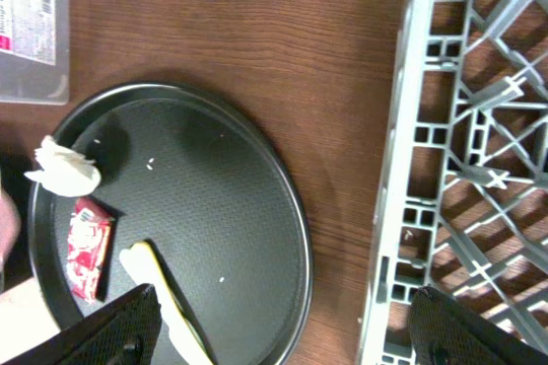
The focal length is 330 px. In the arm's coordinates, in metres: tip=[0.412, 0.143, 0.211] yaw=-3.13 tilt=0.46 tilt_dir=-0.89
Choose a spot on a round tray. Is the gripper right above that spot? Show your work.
Round tray: pixel (197, 193)
Going straight down, the gripper lands at: (356, 204)
Offset right in the image ≈ -0.168 m
Offset up in the image ≈ 0.005 m
Image right, in the arm's axes = (cos(yaw), sin(yaw)) = (cos(-3.13), sin(-3.13)) = (-1.000, -0.012)
Image up, in the arm's axes = (-sin(yaw), cos(yaw)) = (0.012, -1.000)
Move = offset right * image right + offset up * image up = -0.168 * (-1.000, -0.012) + 0.005 * (0.012, -1.000) = (0.168, -0.003) m
New position = tip + move = (0.412, 0.143) + (0.168, -0.003) = (0.580, 0.140) m
Length of the move = sqrt(0.168^2 + (-0.003)^2) = 0.168 m
Lined up (within 0.02 m)? 0.168 >= 0.02, so no
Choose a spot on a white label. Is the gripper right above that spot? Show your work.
White label: pixel (25, 16)
Going straight down, the gripper lands at: (356, 204)
Offset right in the image ≈ -0.327 m
Offset up in the image ≈ 0.185 m
Image right, in the arm's axes = (cos(yaw), sin(yaw)) = (cos(-3.13), sin(-3.13)) = (-1.000, -0.012)
Image up, in the arm's axes = (-sin(yaw), cos(yaw)) = (0.012, -1.000)
Move = offset right * image right + offset up * image up = -0.327 * (-1.000, -0.012) + 0.185 * (0.012, -1.000) = (0.329, -0.181) m
New position = tip + move = (0.412, 0.143) + (0.329, -0.181) = (0.741, -0.038) m
Length of the move = sqrt(0.329^2 + (-0.181)^2) = 0.376 m
Lined up (within 0.02 m)? 0.376 >= 0.02, so no
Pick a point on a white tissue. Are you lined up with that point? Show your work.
White tissue: pixel (68, 176)
Going straight down, the gripper lands at: (356, 204)
Offset right in the image ≈ -0.304 m
Offset up in the image ≈ 0.022 m
Image right, in the arm's axes = (cos(yaw), sin(yaw)) = (cos(-3.13), sin(-3.13)) = (-1.000, -0.012)
Image up, in the arm's axes = (-sin(yaw), cos(yaw)) = (0.012, -1.000)
Move = offset right * image right + offset up * image up = -0.304 * (-1.000, -0.012) + 0.022 * (0.012, -1.000) = (0.304, -0.018) m
New position = tip + move = (0.412, 0.143) + (0.304, -0.018) = (0.716, 0.125) m
Length of the move = sqrt(0.304^2 + (-0.018)^2) = 0.305 m
Lined up (within 0.02 m)? 0.305 >= 0.02, so no
